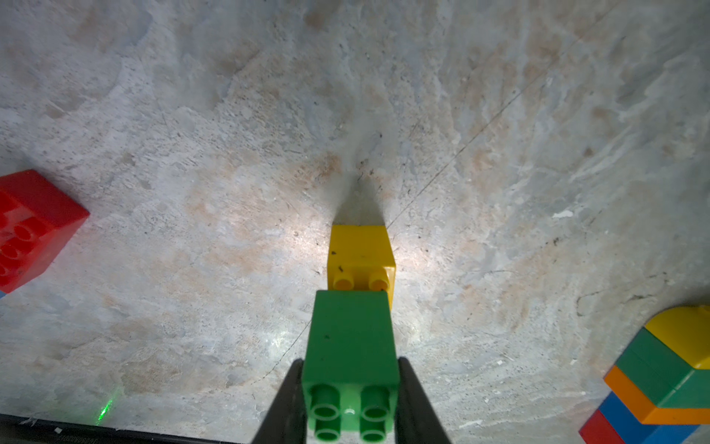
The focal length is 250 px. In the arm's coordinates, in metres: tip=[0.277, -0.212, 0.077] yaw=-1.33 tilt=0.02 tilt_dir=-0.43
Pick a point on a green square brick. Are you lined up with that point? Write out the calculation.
Green square brick: pixel (351, 335)
Spot straight below the gripper: (350, 368)
Gap right in the image ≈ 0.000 m
Gap up in the image ≈ 0.013 m
Image right, in the arm's axes = (cos(yaw), sin(yaw)) = (cos(-1.33), sin(-1.33)) = (0.238, -0.971)
Image up, in the arm's axes = (-sin(yaw), cos(yaw)) = (0.971, 0.238)
Move = gap right × image right + gap up × image up = 0.000 × (0.238, -0.971) + 0.013 × (0.971, 0.238) = (0.013, 0.003) m
New position = tip + move = (0.277, -0.212) + (0.013, 0.003) = (0.290, -0.209) m
Distance to move = √(0.013² + 0.003²) = 0.013 m
Lined up (within 0.02 m)? 0.013 < 0.02, so yes
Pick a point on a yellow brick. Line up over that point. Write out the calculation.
Yellow brick: pixel (358, 253)
Spot straight below the gripper: (350, 368)
Gap right in the image ≈ 0.004 m
Gap up in the image ≈ 0.021 m
Image right, in the arm's axes = (cos(yaw), sin(yaw)) = (cos(-1.33), sin(-1.33)) = (0.238, -0.971)
Image up, in the arm's axes = (-sin(yaw), cos(yaw)) = (0.971, 0.238)
Move = gap right × image right + gap up × image up = 0.004 × (0.238, -0.971) + 0.021 × (0.971, 0.238) = (0.021, 0.001) m
New position = tip + move = (0.277, -0.212) + (0.021, 0.001) = (0.298, -0.211) m
Distance to move = √(0.021² + 0.001²) = 0.021 m
Already lined up (within 0.02 m)? 0.021 ≥ 0.02, so no
